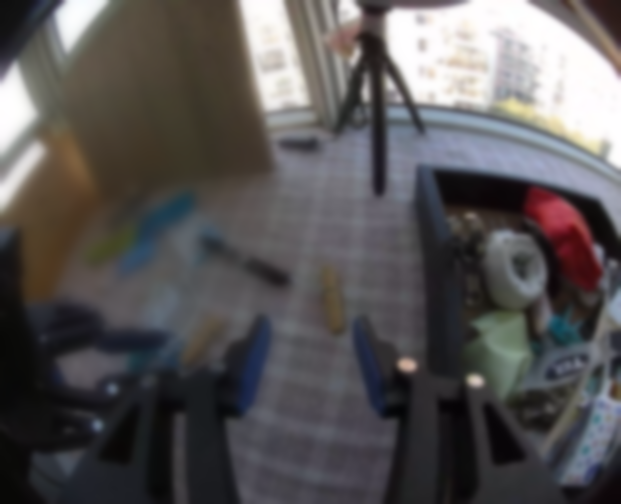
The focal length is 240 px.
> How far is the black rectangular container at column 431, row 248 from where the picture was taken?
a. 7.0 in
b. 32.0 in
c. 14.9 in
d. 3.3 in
a.
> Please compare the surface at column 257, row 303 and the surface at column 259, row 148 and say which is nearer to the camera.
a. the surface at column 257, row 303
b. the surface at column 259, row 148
a.
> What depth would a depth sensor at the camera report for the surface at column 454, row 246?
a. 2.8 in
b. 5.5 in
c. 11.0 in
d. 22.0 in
b.
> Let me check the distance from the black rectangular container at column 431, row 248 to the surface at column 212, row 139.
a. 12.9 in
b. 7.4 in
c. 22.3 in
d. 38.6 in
a.
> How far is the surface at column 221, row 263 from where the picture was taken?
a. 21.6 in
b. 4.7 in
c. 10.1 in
c.
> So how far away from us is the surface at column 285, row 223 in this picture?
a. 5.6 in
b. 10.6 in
b.
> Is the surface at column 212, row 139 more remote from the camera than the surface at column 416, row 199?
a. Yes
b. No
a.
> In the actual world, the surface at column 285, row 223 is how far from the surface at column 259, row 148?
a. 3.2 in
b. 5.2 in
b.
